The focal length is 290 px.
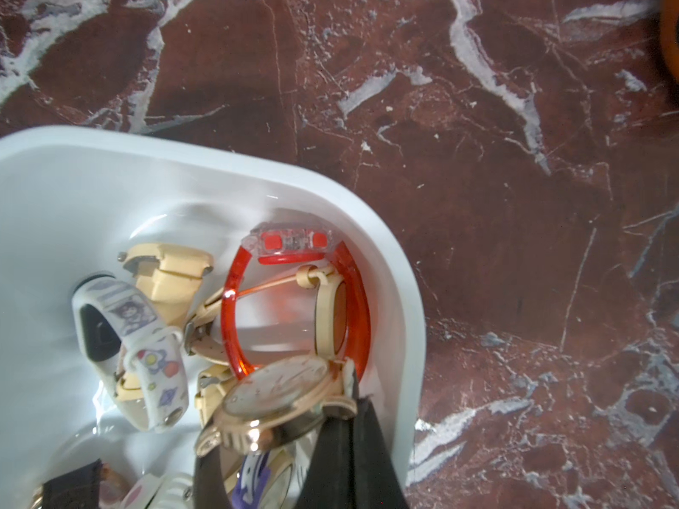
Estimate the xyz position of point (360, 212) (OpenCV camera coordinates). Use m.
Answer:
(0.006, -0.011, 0.084)

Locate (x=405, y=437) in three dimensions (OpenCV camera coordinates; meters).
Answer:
(0.020, 0.050, 0.084)

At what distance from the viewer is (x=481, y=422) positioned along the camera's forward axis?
0.479ft

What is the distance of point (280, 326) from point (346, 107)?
11.1 centimetres

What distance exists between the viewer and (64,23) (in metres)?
0.161

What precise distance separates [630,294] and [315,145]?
175 mm

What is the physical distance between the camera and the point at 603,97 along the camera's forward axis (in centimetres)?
14.0

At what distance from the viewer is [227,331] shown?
0.122 m

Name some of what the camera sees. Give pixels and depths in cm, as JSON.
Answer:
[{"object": "translucent red watch", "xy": [295, 242], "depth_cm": 11.6}]

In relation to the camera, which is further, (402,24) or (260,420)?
(402,24)

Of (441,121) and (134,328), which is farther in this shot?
(441,121)

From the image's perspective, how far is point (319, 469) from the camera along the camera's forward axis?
6.7cm

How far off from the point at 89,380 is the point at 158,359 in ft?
0.221

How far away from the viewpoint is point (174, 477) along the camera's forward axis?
0.452ft

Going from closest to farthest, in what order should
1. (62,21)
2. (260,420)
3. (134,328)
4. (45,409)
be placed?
1. (260,420)
2. (134,328)
3. (45,409)
4. (62,21)

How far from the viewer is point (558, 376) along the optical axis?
0.469ft

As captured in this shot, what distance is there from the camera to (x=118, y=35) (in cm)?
15.9

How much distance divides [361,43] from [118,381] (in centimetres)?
18.7
